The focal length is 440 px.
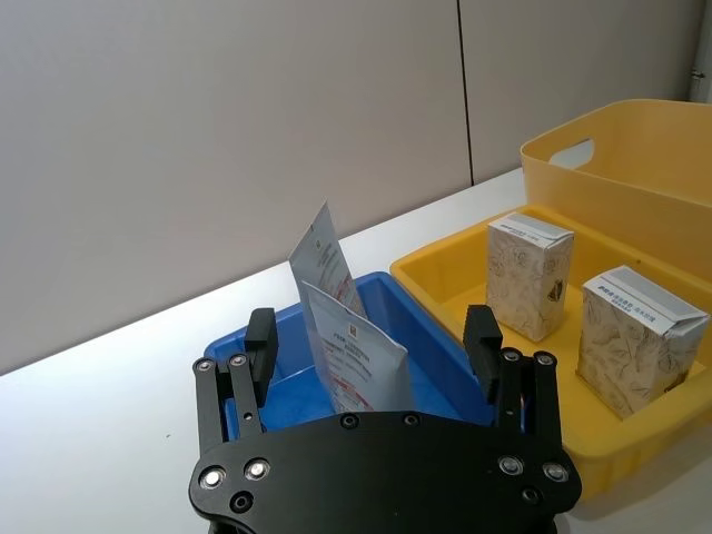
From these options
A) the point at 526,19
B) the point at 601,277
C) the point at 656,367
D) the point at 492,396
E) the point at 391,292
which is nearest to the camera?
the point at 492,396

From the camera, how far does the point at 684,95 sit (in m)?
0.771

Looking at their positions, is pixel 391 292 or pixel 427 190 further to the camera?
pixel 427 190

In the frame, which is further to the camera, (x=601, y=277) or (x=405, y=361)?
(x=601, y=277)

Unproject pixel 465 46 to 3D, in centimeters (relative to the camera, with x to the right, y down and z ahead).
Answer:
(14.4, -28.9, 56.5)

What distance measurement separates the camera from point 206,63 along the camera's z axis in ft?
1.492

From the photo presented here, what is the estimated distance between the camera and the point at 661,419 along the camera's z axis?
24.3 cm

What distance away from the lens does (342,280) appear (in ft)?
0.931

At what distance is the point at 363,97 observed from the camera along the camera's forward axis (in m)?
0.542

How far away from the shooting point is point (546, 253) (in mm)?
335

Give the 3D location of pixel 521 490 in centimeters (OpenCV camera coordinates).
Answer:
(4.0, 5.3, 10.5)

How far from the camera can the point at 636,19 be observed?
2.146 ft

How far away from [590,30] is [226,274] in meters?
0.624

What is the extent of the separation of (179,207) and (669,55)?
0.801 meters

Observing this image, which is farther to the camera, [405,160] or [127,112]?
[405,160]

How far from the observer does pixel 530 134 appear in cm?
67.9

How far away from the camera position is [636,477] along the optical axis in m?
0.285

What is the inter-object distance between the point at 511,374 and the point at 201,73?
446mm

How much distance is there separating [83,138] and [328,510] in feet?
1.531

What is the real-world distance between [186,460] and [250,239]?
0.929 feet

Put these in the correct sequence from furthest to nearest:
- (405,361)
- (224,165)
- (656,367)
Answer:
(224,165), (656,367), (405,361)

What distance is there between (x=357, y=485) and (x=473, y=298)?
0.367 meters

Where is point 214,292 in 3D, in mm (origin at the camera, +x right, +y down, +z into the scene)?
(-181, 30, 563)
